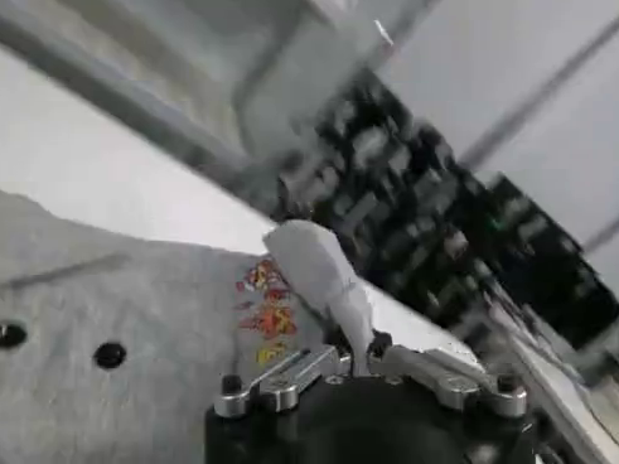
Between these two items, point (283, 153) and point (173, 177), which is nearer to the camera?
point (173, 177)

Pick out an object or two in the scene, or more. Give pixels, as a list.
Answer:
- grey clothes [117, 342]

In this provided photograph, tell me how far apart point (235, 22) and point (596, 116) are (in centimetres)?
182.6

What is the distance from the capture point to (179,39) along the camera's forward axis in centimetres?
110.2

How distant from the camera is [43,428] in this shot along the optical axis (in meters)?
0.202

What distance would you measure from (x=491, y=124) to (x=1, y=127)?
188.6 centimetres

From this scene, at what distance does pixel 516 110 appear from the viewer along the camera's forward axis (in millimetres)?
1832

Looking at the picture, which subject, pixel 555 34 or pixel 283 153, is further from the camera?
pixel 555 34

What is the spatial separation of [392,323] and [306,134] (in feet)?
2.491

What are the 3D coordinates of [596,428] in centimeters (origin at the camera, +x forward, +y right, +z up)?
(132.6, 96.5, -65.8)

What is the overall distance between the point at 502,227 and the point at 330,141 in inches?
32.77

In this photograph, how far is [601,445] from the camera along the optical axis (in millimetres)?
1187

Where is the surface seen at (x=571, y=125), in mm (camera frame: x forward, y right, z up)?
(1962, 1283, 521)

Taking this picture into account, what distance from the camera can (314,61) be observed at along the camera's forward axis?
1205 millimetres

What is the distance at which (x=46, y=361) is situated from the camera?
8.82 inches

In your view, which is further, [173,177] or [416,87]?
[416,87]

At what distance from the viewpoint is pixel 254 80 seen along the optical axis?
118.8cm

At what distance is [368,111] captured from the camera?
3.650 feet
